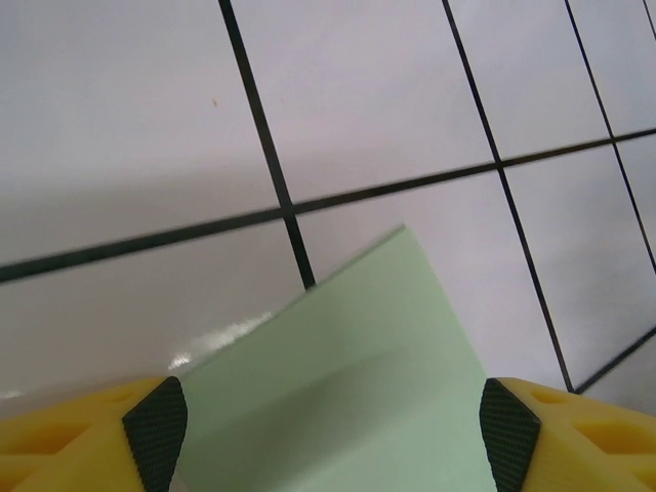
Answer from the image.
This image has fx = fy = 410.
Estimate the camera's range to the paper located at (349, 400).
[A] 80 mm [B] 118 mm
B

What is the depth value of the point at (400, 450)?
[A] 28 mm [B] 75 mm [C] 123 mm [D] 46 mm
C

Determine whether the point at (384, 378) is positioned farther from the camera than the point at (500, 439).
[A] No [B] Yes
B

